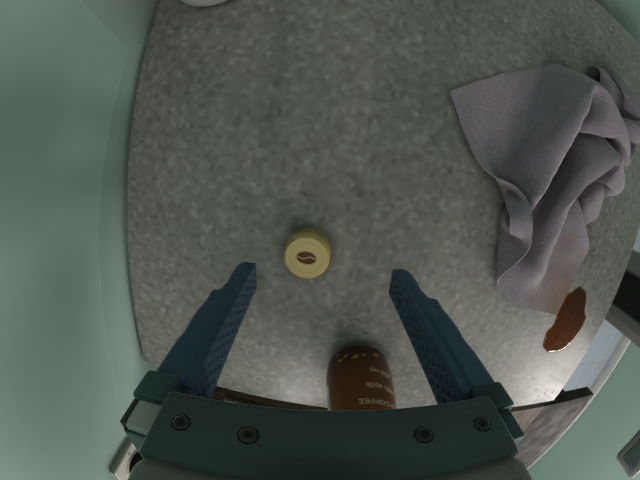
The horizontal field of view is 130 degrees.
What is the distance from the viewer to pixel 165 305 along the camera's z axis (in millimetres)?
224

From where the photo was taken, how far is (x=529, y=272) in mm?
193

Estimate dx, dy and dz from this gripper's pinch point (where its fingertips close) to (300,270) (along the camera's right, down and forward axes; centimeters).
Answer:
(-1.6, -0.3, 2.3)

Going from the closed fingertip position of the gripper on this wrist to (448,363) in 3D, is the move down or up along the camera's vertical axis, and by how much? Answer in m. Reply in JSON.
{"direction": "down", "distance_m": 0.019}

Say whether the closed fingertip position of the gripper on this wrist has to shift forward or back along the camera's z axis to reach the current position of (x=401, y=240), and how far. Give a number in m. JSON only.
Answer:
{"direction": "forward", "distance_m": 0.032}

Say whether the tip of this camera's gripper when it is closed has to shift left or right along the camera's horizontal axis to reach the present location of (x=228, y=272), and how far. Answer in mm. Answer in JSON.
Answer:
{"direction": "left", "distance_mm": 74}

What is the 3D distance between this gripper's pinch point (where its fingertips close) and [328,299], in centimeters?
5.3

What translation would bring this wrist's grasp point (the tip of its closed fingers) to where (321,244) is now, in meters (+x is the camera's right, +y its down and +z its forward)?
(-0.001, -0.020, 0.017)

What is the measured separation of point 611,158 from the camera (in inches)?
4.95

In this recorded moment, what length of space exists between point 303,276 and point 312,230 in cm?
3.2

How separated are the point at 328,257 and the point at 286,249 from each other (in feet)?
0.093

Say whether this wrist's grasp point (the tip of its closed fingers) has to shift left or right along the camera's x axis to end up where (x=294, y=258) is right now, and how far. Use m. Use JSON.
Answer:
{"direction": "left", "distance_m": 0.019}

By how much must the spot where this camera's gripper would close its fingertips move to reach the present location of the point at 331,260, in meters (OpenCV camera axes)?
(0.006, -0.008, 0.038)

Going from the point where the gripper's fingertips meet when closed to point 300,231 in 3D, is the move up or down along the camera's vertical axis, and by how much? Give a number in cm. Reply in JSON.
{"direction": "up", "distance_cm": 2.9}

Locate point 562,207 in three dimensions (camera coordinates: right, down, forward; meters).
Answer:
(0.182, -0.024, 0.154)

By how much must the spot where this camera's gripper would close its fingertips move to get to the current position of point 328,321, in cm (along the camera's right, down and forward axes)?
(0.4, 4.3, 5.4)

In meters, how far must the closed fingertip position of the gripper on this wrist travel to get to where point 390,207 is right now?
0.070

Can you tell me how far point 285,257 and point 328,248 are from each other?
29 millimetres

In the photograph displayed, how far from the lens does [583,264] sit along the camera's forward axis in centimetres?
19.8

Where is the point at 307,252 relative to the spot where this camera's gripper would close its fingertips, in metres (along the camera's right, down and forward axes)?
(-0.011, -0.015, 0.019)
